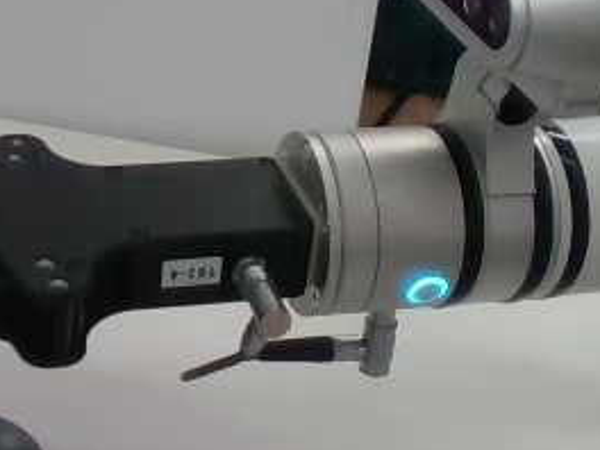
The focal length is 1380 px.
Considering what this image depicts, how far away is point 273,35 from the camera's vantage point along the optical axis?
2.655 ft

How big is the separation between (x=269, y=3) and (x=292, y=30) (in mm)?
21

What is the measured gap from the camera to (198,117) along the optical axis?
83.0 cm

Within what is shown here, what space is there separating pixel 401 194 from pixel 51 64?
477 millimetres

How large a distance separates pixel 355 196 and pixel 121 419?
151mm

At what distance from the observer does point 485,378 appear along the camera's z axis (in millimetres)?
582

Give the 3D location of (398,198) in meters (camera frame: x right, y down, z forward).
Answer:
(0.028, -0.008, 0.397)

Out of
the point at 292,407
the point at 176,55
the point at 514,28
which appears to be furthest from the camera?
the point at 176,55

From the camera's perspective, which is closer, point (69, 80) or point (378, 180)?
point (378, 180)

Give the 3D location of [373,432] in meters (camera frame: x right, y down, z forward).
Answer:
(0.027, 0.076, 0.518)

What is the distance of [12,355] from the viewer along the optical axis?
20.90 inches

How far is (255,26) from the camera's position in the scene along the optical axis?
0.81 meters

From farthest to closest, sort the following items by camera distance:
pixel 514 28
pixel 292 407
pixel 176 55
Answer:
pixel 176 55, pixel 292 407, pixel 514 28

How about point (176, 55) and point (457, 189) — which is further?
point (176, 55)

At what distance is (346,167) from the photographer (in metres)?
0.40

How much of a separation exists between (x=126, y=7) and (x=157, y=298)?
455 mm

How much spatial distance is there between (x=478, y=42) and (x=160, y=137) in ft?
1.57

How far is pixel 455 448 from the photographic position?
516 millimetres

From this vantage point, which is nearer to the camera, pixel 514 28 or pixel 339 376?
pixel 514 28

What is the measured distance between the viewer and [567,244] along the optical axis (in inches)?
16.12

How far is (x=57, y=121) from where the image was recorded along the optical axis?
842 mm

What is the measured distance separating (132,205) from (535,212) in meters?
0.12

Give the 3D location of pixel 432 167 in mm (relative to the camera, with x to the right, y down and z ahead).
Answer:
(38, -17, 404)
